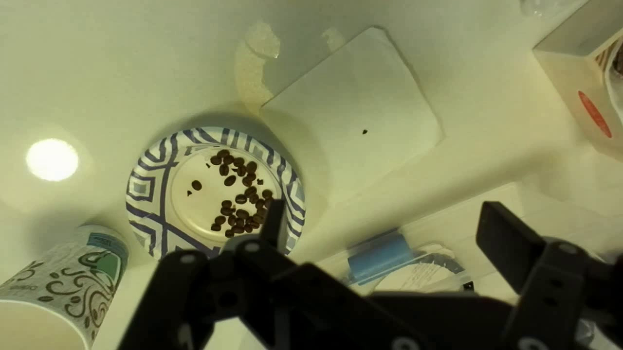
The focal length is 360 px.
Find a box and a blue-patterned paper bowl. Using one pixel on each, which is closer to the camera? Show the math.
Box: pixel (574, 51), depth ≈ 25.6 cm
Blue-patterned paper bowl: pixel (176, 192), depth ≈ 33.1 cm
Compare the depths: 25.6 < 33.1
Closer to the camera: box
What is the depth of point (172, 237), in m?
0.331
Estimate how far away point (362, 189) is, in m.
0.346
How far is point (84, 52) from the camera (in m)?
0.277
